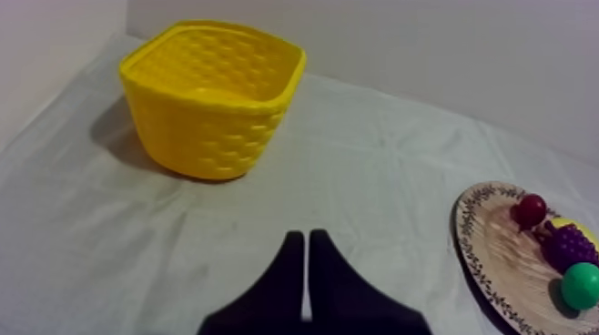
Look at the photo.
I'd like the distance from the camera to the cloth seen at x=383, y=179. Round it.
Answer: 0.48 metres
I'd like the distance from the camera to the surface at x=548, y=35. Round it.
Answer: 0.60 metres
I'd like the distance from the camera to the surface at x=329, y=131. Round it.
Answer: 0.54 metres
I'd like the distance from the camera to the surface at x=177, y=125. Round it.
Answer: 0.33 metres
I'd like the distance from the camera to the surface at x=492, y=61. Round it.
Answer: 0.65 metres
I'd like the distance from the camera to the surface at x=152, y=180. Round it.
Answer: 0.38 metres
